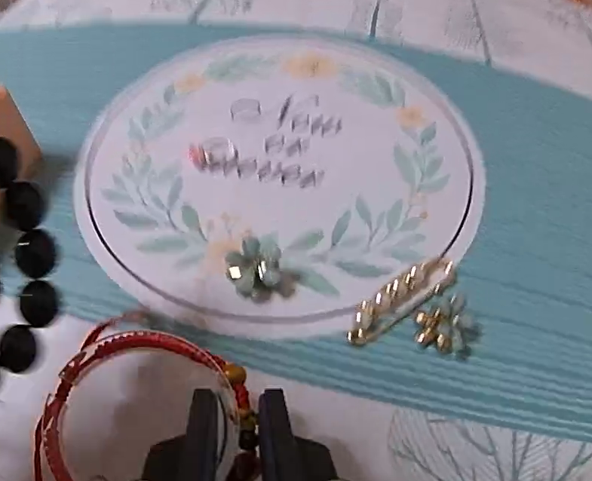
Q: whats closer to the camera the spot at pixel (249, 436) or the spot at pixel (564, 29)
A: The spot at pixel (249, 436)
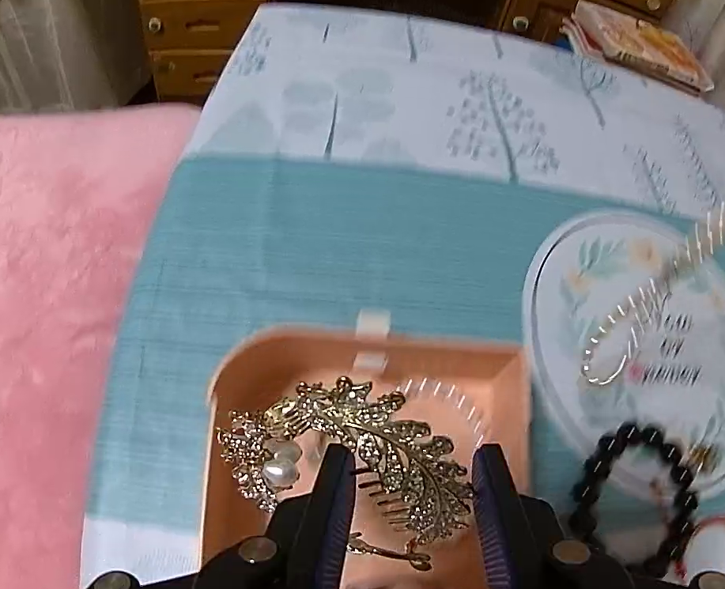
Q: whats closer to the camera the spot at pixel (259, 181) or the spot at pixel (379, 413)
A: The spot at pixel (379, 413)
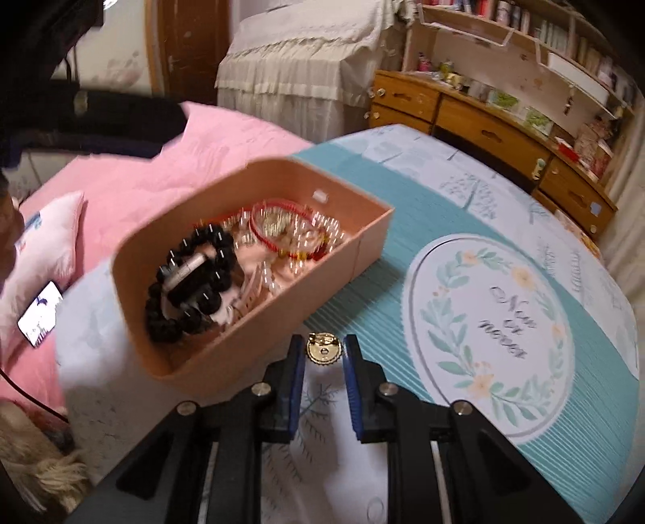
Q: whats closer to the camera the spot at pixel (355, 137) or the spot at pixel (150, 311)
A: The spot at pixel (150, 311)
